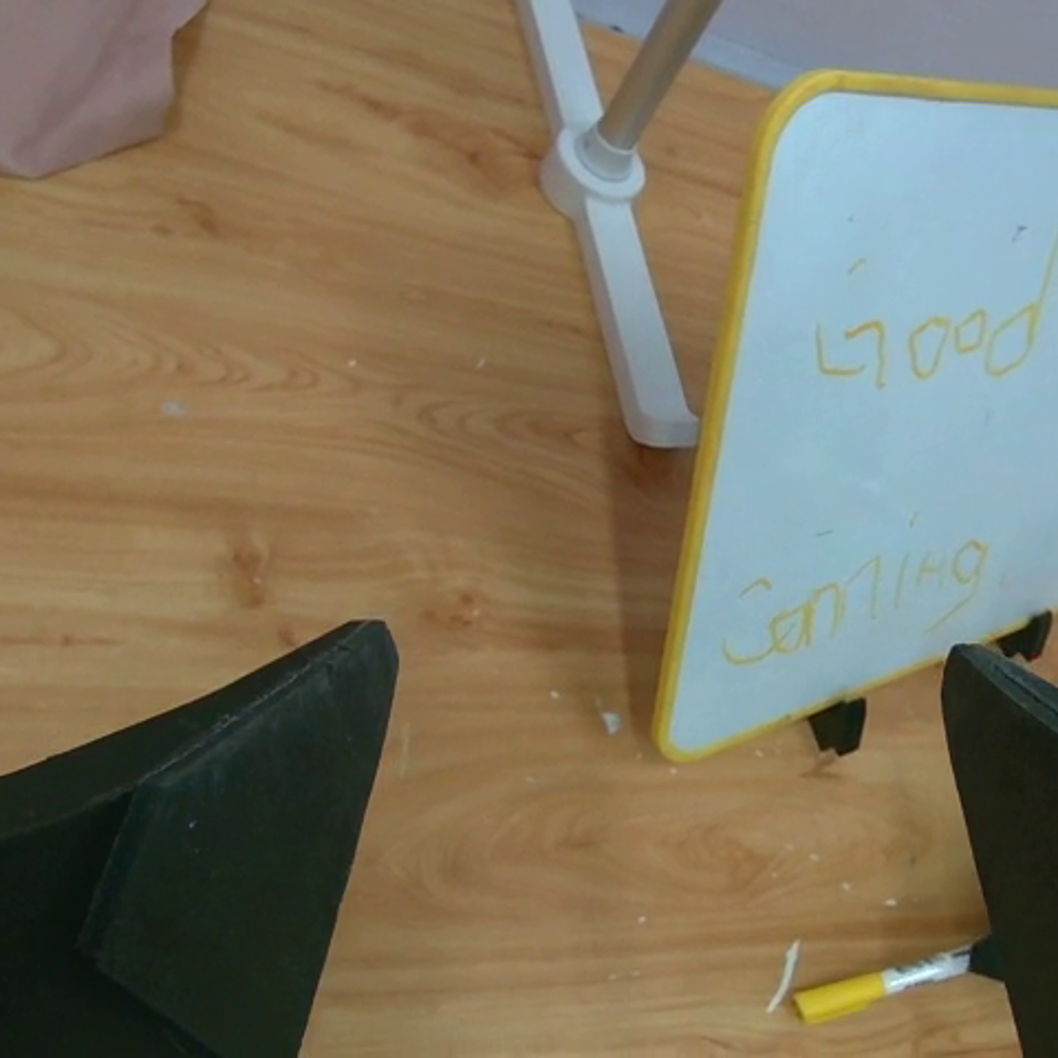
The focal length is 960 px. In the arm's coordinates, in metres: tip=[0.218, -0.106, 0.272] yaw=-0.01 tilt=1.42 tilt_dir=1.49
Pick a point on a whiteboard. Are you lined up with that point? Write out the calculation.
Whiteboard: at (1006, 236)
Spot straight below the gripper: (360, 899)
Gap right in the image: about 0.162 m
Gap up in the image: about 0.224 m
Image right, in the arm's axes = (cos(yaw), sin(yaw)) = (cos(-0.01), sin(-0.01)) = (1.000, -0.010)
Image up, in the arm's axes = (-sin(yaw), cos(yaw)) = (0.010, 1.000)
Move = gap right * image right + gap up * image up = 0.162 * (1.000, -0.010) + 0.224 * (0.010, 1.000) = (0.164, 0.222) m
Goal = tip + move = (0.218, -0.106) + (0.164, 0.222) = (0.382, 0.116) m
Length of the move = sqrt(0.164^2 + 0.222^2) = 0.276 m
Lined up (within 0.02 m)? 0.276 >= 0.02, so no
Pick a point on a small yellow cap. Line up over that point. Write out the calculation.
Small yellow cap: at (843, 997)
Spot straight below the gripper: (360, 899)
Gap right in the image: about 0.211 m
Gap up in the image: about -0.022 m
Image right, in the arm's axes = (cos(yaw), sin(yaw)) = (cos(-0.01), sin(-0.01)) = (1.000, -0.010)
Image up, in the arm's axes = (-sin(yaw), cos(yaw)) = (0.010, 1.000)
Move = gap right * image right + gap up * image up = 0.211 * (1.000, -0.010) + (-0.022) * (0.010, 1.000) = (0.211, -0.024) m
Goal = tip + move = (0.218, -0.106) + (0.211, -0.024) = (0.429, -0.130) m
Length of the move = sqrt(0.211^2 + (-0.024)^2) = 0.212 m
Lined up to begin with (within 0.02 m)? 0.212 >= 0.02, so no
